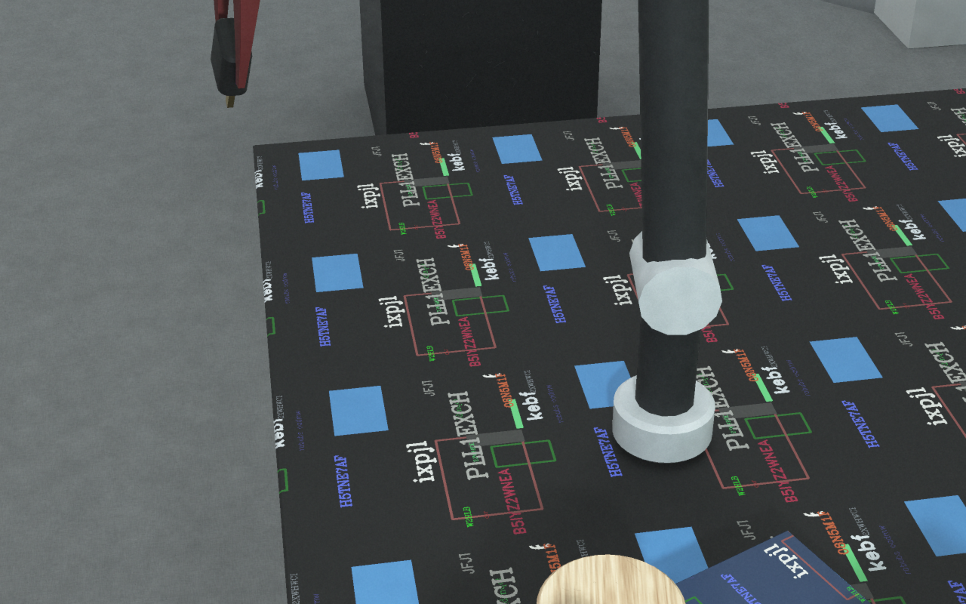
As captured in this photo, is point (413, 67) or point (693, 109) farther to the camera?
point (413, 67)

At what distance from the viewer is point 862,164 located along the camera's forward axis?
4.829 ft

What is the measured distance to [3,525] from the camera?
7.829 ft

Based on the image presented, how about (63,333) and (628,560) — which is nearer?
(628,560)

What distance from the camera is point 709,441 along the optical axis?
1107 millimetres

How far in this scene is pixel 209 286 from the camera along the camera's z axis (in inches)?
116.37

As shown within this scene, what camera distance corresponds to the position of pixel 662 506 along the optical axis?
1.060 meters

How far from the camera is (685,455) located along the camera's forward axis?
1.093 meters

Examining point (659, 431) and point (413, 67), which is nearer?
point (659, 431)

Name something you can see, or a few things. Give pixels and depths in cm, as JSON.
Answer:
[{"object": "charger", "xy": [226, 60], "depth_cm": 92.1}]

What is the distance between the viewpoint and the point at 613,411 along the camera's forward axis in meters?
1.111

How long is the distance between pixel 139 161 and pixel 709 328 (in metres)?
2.373

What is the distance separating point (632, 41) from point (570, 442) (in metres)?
2.922

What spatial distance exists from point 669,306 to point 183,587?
1446mm

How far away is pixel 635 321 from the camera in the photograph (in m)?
1.251

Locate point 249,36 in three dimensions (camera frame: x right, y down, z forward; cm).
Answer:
(-14.0, -16.0, 89.2)

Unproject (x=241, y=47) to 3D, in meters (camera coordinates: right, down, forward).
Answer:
(-0.146, -0.154, 0.897)

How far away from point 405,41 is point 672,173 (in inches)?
83.41
